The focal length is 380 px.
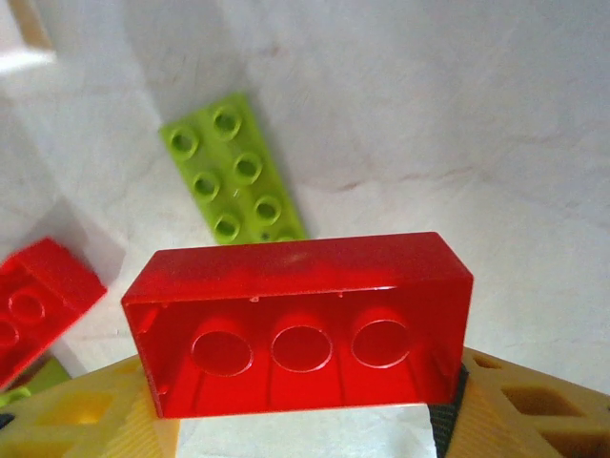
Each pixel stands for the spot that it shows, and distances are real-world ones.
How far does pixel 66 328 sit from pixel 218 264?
9.3 centimetres

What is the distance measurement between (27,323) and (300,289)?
12.4 centimetres

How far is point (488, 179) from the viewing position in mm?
140

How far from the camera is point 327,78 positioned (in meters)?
0.129

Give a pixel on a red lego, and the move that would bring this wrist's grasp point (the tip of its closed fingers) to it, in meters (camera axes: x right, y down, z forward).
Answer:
[300,325], offset (-0.001, -0.018, -0.024)

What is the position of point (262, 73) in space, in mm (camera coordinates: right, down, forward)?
(-13, -54, 129)

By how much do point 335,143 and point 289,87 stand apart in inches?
1.00

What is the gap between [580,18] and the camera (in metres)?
0.122

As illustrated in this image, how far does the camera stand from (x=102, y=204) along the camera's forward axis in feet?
0.473

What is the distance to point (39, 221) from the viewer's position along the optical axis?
147 mm

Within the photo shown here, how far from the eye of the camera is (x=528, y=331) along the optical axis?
0.161 metres

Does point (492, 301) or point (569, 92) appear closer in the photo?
point (569, 92)

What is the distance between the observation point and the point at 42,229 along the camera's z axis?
148 mm

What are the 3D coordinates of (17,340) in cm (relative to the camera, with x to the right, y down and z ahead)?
(-10.6, 4.1, 13.9)

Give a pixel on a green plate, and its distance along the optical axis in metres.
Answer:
[233,172], 0.126 metres

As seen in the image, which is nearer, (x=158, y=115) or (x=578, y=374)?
(x=158, y=115)

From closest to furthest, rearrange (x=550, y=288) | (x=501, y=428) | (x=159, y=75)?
(x=501, y=428) → (x=159, y=75) → (x=550, y=288)

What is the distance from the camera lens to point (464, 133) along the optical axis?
0.134 meters
